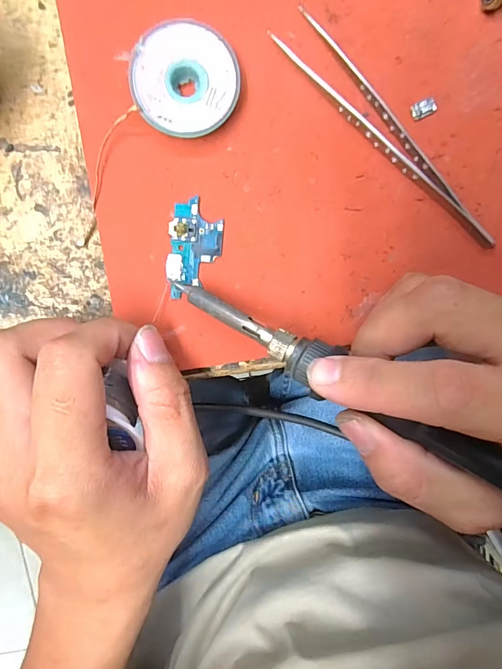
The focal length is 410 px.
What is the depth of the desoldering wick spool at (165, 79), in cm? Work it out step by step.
Edge pixels: (184, 20), (184, 138)
True span across the view: about 5.1 cm
Span in the image = 138 - 20 = 118 px
Depth = focal length * true span / span in the image = 410 * 5.1 / 118 = 17.7 cm
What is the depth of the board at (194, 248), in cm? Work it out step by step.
Edge pixels: (186, 202), (179, 299)
True span across the view: about 4.5 cm
Span in the image = sqrt((186 - 179)^2 + (299 - 202)^2) = 97 px
Depth = focal length * true span / span in the image = 410 * 4.5 / 97 = 19.0 cm
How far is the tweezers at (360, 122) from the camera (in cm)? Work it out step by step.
Edge pixels: (269, 34), (494, 245)
True span across the view: about 13.8 cm
Span in the image = sqrt((494 - 269)^2 + (245 - 34)^2) = 308 px
Depth = focal length * true span / span in the image = 410 * 13.8 / 308 = 18.4 cm
